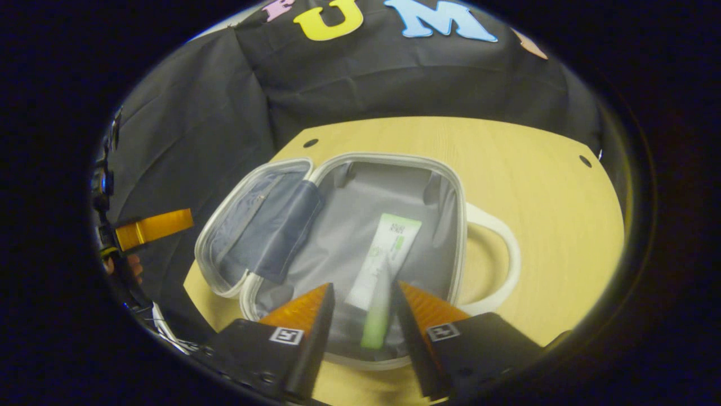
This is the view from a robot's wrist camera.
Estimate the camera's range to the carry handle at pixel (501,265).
Estimated at 15.9 cm.
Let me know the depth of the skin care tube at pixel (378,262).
21.3 cm.
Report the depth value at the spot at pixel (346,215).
It's about 26.1 cm away.
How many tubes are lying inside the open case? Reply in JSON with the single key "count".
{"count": 1}
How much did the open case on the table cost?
I can't tell what the case cost from a photo.
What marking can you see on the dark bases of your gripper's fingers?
Each one has a small square black-and-white marker on it.
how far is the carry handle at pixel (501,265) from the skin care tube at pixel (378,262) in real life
Estimated: 15.7 cm.
